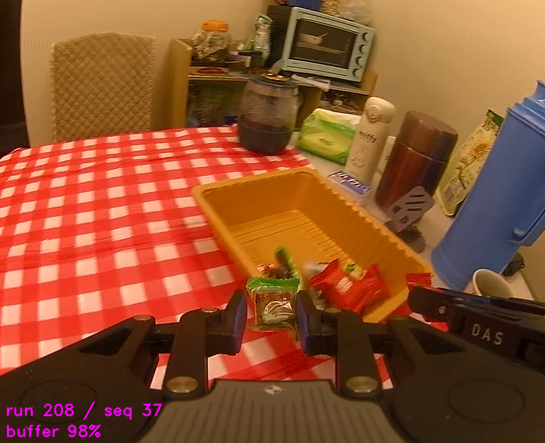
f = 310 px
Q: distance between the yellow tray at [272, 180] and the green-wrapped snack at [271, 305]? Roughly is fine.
341 millimetres.
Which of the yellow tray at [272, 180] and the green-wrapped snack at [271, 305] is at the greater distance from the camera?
The yellow tray.
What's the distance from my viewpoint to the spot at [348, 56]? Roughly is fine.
1272 millimetres.
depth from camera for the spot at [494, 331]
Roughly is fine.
108 millimetres.
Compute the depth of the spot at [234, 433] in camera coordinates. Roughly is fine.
46 millimetres.
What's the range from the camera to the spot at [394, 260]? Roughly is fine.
390 millimetres.
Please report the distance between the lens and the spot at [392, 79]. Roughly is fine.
1226 millimetres.
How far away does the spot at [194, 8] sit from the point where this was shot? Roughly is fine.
1113 millimetres.
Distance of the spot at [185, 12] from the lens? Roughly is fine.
1105 millimetres.
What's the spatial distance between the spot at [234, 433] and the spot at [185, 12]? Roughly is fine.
1493 millimetres.
